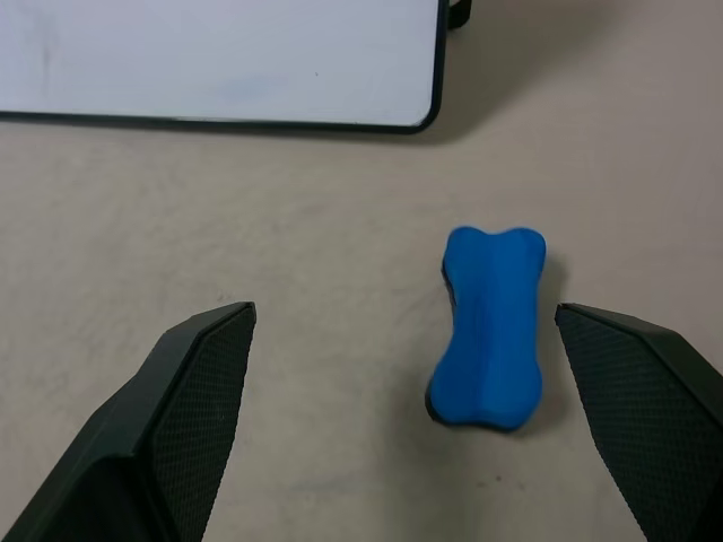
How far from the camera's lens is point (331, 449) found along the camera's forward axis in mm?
148

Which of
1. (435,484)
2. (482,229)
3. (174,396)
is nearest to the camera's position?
(174,396)

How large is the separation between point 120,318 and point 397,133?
14.4cm

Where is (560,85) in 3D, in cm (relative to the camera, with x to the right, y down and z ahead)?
(10.4, -9.4, 22.3)

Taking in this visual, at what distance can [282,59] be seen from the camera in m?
0.200

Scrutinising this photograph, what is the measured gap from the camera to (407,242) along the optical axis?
0.188 metres

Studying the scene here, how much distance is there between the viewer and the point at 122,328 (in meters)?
0.178

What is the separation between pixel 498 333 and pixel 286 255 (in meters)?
0.092

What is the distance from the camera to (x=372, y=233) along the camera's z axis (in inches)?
7.57

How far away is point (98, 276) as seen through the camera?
0.634ft

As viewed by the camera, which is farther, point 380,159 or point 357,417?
point 380,159

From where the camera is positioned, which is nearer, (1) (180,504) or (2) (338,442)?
(1) (180,504)

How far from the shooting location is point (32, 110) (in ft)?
0.772

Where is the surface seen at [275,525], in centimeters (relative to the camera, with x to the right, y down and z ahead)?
(-2.5, 8.0, 13.8)

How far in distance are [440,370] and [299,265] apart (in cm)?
7.4

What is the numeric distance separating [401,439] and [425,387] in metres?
0.020

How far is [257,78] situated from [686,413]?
20.2 centimetres

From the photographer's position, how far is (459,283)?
0.520 feet

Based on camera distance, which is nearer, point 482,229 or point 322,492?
point 322,492

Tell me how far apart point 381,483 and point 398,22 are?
178 mm

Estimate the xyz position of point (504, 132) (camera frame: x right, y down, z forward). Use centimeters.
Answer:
(7.1, -6.7, 21.3)

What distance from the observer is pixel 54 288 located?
0.191 metres

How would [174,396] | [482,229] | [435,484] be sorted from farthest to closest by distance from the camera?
[482,229]
[435,484]
[174,396]
